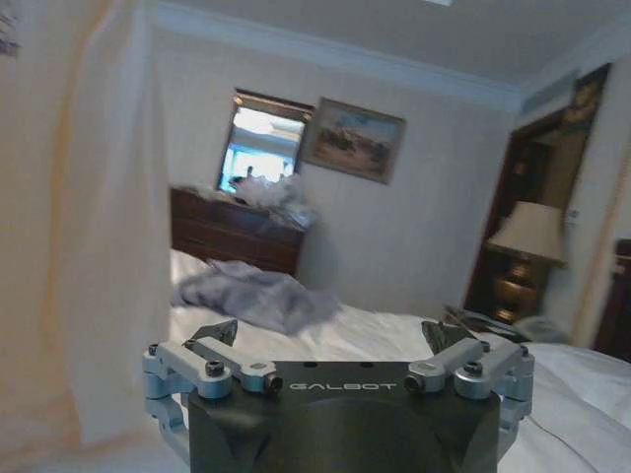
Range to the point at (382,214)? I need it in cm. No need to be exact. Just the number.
360
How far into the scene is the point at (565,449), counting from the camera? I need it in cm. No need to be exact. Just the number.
65
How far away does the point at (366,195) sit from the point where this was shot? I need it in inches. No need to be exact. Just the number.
142
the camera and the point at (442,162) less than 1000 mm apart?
no
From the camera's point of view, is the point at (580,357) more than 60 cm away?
yes
